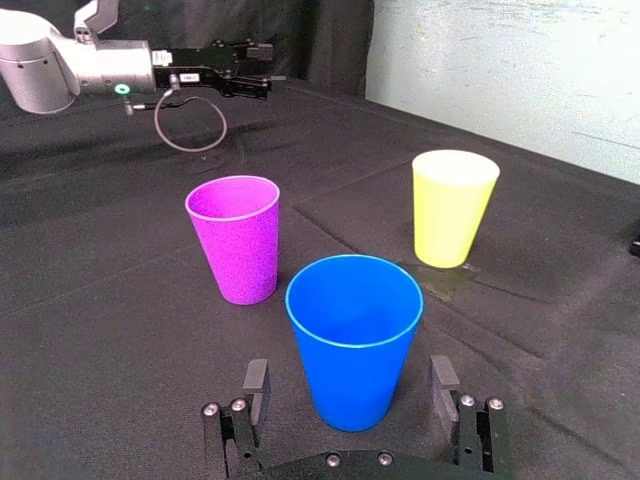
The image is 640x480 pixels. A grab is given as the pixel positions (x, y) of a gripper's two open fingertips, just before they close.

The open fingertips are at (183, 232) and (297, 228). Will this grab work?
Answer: Yes

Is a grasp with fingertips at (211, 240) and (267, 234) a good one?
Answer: No

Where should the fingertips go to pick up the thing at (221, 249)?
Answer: [[178, 242], [296, 223]]

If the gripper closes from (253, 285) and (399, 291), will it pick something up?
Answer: No

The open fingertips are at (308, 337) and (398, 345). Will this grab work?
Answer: No

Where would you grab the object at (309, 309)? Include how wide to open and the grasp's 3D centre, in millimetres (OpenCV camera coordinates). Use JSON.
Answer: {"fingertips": [[269, 333], [439, 341]], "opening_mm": 87, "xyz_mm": [15, 47, 201]}

